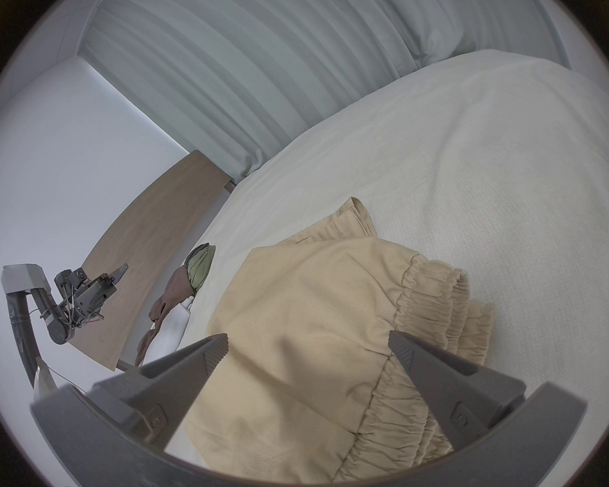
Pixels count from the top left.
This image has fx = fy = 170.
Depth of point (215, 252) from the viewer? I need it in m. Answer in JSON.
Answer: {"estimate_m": 0.529}
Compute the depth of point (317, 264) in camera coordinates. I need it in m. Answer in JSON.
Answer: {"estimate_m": 0.131}
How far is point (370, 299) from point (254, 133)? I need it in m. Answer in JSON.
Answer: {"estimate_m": 1.305}
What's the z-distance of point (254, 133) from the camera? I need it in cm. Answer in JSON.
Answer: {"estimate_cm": 106.2}
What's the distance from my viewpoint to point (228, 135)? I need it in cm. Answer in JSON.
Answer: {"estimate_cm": 107.4}
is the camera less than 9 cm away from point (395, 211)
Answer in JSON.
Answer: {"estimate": false}
